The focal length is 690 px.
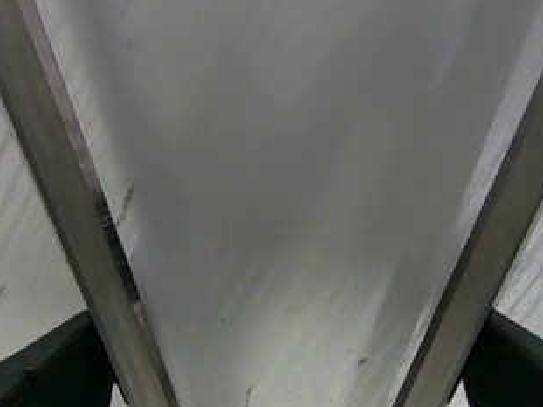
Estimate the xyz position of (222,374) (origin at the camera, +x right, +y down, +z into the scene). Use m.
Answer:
(-0.011, 0.039, 0.156)

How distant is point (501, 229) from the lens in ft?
0.456

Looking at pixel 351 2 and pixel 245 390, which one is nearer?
pixel 351 2

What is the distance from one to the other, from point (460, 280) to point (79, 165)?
0.082 metres

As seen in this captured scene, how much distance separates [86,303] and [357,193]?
0.064m

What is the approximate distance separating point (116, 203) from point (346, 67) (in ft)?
0.176

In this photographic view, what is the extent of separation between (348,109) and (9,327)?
0.089 meters

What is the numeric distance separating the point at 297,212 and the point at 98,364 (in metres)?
0.049

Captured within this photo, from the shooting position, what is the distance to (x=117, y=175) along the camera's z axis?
0.139 meters

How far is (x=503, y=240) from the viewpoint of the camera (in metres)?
0.140

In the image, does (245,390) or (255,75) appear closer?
(255,75)

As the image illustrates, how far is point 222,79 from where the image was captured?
0.429 feet

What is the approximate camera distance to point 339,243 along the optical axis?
0.467ft

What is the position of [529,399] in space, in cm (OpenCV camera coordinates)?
(4.1, 3.1, 10.4)

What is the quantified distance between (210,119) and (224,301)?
0.040 metres

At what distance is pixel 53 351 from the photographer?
113mm

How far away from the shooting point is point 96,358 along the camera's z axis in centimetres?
13.1

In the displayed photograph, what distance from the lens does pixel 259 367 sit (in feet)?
0.510

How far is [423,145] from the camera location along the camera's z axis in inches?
5.26

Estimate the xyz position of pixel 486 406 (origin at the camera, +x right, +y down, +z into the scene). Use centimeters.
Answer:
(4.1, 3.9, 12.8)
